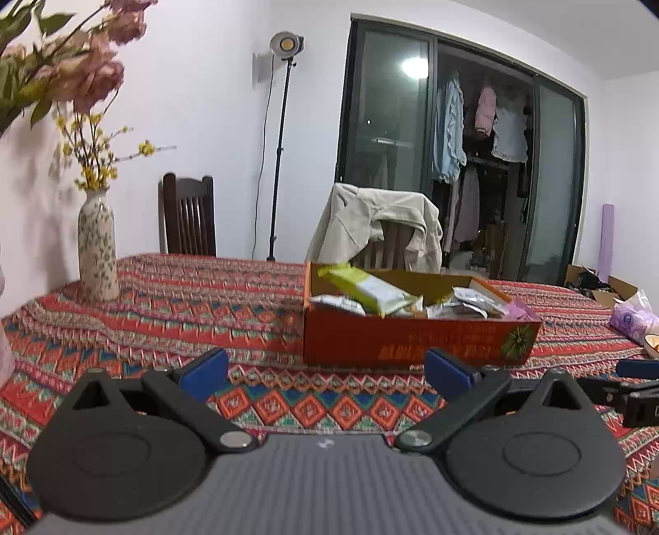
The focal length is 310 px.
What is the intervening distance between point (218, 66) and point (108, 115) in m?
0.79

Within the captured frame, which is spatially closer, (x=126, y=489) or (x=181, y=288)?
(x=126, y=489)

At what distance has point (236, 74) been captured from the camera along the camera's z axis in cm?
130.6

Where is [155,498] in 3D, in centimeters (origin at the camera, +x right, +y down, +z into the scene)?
(-2.9, 3.8, 3.6)

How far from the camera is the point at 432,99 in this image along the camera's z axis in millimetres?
1930

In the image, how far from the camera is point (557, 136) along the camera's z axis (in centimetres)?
200.8

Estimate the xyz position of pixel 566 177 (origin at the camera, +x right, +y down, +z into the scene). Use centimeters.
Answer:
(220.8, -89.0, 210.7)

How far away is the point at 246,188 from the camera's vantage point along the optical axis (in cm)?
169.2

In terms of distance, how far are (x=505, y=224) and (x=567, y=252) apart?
1.51 m

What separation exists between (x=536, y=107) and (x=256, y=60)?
7.621 feet

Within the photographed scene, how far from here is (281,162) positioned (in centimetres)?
186.0

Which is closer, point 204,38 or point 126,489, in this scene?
point 126,489

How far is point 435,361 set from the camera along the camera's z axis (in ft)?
0.41

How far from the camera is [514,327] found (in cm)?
34.8

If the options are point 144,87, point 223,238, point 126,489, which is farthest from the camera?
point 223,238

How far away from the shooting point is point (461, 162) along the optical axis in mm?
2507

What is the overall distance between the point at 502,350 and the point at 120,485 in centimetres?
42.7

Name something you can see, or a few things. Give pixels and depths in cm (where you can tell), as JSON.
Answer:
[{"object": "red cardboard box", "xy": [416, 339], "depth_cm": 34.3}, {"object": "patterned vase", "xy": [96, 243], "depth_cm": 39.9}, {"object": "purple tissue pack", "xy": [632, 319]}]
